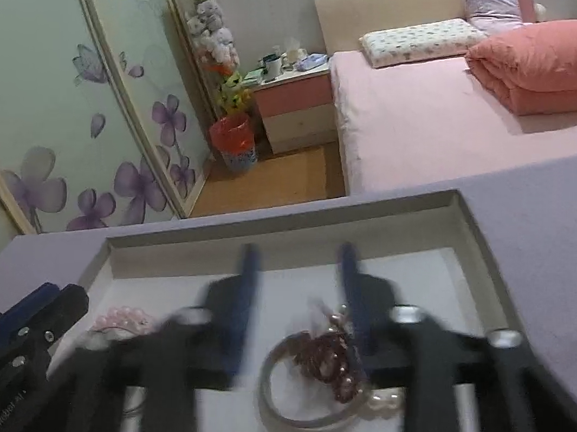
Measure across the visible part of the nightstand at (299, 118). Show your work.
Physical span ≈ 45.1 cm
Edge pixels: (288, 71), (306, 147)
Span in the image = √((306 − 288)² + (147 − 71)²) = 78 px
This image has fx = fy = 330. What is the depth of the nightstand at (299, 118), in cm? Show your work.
Distance = focal length × physical span ÷ span in the image = 330 × 45.1 ÷ 78 = 190.8 cm
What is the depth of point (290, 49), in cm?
191.0
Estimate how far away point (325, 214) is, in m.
0.245
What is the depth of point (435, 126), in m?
0.964
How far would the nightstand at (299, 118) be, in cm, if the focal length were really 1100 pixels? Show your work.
Distance = focal length × physical span ÷ span in the image = 1100 × 45.1 ÷ 78 = 636.0 cm
